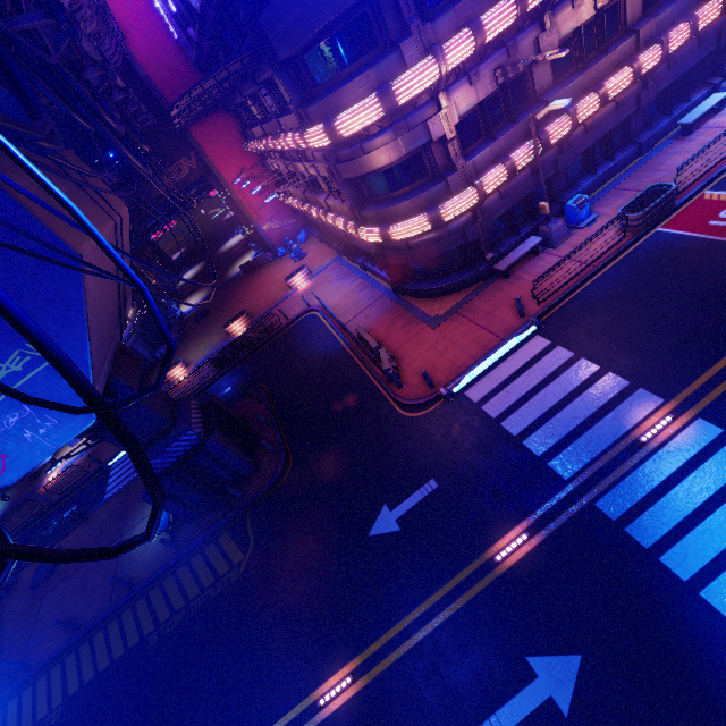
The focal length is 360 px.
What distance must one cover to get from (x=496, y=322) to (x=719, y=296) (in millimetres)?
7119

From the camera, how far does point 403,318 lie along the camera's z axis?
1945cm

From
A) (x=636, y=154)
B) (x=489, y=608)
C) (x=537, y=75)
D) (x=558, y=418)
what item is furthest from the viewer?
(x=636, y=154)

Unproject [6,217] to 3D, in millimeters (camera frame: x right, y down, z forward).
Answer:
(-7916, -3234, 8055)

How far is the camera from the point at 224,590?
45.5ft

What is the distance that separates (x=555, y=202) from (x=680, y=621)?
17.5 m

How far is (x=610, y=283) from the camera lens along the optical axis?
571 inches

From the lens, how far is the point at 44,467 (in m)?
30.2

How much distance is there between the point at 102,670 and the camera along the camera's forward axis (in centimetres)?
1416

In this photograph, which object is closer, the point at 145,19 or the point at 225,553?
the point at 225,553

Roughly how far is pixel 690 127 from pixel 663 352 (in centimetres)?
1477

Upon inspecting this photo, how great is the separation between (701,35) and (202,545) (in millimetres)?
32301

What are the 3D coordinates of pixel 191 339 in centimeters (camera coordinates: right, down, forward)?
(-1577, -213, 3331)

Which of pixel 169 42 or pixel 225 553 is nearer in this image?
pixel 225 553

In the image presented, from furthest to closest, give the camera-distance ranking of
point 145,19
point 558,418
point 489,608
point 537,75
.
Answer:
point 145,19
point 537,75
point 558,418
point 489,608

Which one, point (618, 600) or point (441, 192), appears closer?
point (618, 600)

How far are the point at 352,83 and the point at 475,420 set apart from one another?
12.9 m

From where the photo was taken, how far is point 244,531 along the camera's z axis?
1532 cm

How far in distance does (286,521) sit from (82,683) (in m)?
10.1

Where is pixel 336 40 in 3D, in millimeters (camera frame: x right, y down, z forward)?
(-930, -11259, 12664)

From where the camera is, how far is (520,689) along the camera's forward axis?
8.24 metres

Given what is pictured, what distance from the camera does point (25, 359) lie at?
943 cm

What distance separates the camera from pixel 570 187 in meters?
18.5
